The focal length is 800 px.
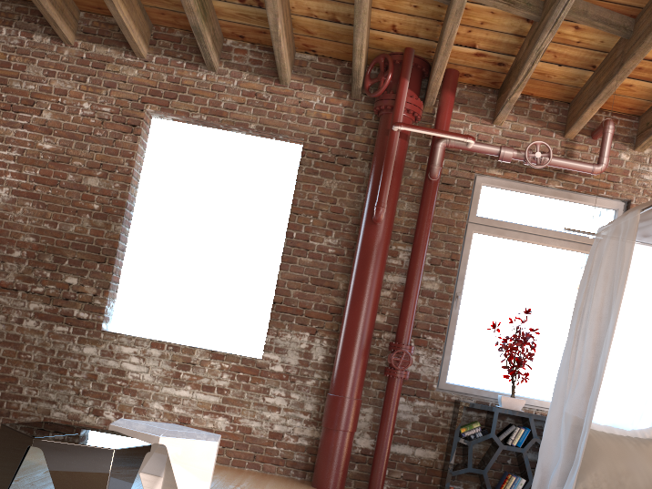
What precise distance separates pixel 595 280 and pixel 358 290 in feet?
6.43

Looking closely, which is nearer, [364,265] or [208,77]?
[364,265]

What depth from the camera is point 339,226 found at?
651 cm

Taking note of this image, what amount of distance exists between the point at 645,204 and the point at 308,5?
2.78 meters

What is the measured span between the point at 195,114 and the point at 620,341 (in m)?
3.75

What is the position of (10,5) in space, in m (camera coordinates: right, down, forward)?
(-2.53, -1.90, 6.83)

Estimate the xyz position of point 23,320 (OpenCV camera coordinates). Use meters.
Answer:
(-2.39, 0.61, 6.46)

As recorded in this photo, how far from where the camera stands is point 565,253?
652 cm

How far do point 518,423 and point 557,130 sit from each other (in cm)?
240

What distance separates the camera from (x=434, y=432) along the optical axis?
625 centimetres

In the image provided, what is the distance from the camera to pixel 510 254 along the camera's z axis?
6530 mm

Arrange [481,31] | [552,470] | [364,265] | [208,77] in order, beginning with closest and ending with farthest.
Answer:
[552,470]
[481,31]
[364,265]
[208,77]

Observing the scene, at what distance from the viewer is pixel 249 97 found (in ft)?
21.9

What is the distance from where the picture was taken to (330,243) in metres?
6.49

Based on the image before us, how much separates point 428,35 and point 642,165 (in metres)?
2.09

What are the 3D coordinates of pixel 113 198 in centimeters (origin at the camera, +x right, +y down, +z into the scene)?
(-170, -35, 659)

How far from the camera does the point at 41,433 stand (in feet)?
10.7

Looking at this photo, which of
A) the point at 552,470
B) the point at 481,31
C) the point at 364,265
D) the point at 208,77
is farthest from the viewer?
the point at 208,77

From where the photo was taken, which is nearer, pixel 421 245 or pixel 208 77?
pixel 421 245

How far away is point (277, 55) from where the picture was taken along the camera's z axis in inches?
242

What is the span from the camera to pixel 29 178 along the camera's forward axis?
6633 millimetres

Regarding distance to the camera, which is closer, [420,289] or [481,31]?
[481,31]

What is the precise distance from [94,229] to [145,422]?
2.73m
